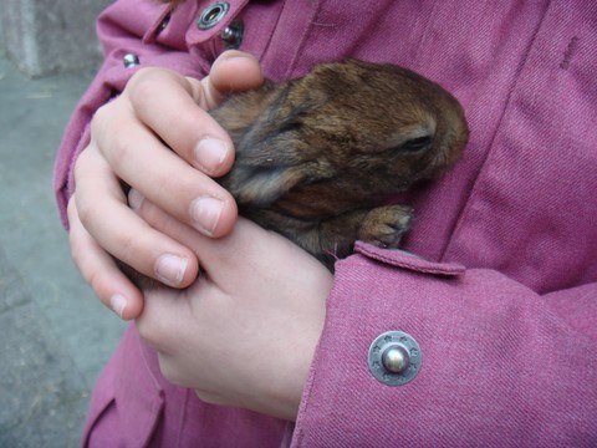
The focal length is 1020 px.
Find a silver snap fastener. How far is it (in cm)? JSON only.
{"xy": [394, 359], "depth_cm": 27.1}
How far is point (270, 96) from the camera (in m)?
0.34
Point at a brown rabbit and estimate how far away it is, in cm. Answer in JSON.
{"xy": [338, 153], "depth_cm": 31.6}
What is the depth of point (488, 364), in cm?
27.0
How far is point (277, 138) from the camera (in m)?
0.32
